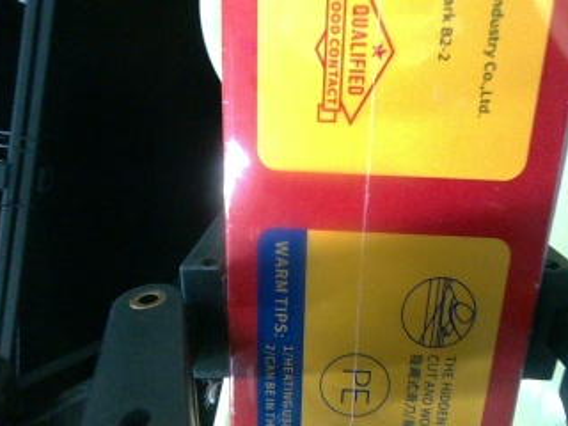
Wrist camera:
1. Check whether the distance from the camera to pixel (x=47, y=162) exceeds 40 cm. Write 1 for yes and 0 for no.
1
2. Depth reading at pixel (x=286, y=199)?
Depth: 6.3 cm.
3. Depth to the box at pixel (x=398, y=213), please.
Its depth is about 6.2 cm.
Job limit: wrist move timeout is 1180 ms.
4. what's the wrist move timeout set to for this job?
The wrist move timeout is 1180 ms.
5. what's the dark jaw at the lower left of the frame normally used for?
It's part of a gripper, used for grasping and holding objects.
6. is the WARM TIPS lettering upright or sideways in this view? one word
Sideways
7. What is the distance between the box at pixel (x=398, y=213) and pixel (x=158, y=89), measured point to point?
About 85.4 cm.
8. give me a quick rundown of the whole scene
A glossy red package with yellow printed panels fills much of the right side, with dark gripper parts on either side of it. The left of the frame is mostly black, with a few faint edges showing. There's a bright glare spot on the package's left edge.
